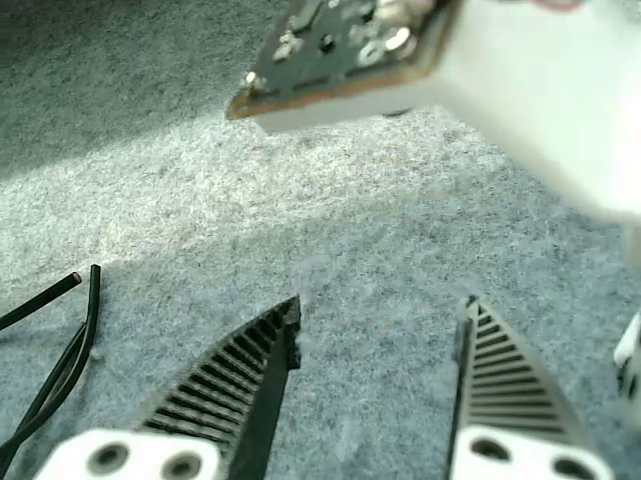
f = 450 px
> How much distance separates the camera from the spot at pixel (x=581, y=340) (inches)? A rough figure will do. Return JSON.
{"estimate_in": 6}
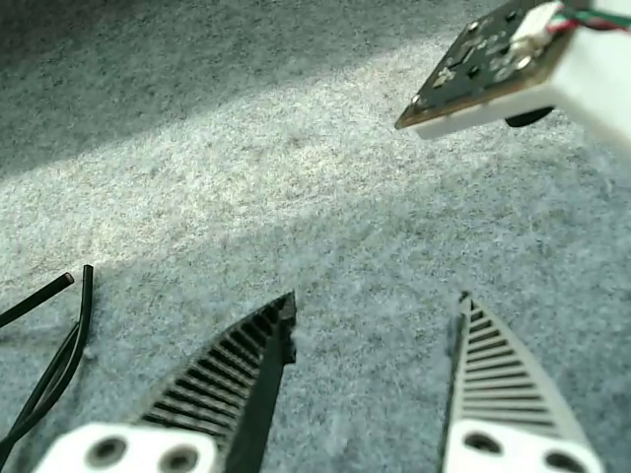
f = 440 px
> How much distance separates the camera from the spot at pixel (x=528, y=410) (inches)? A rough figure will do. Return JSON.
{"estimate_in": 3}
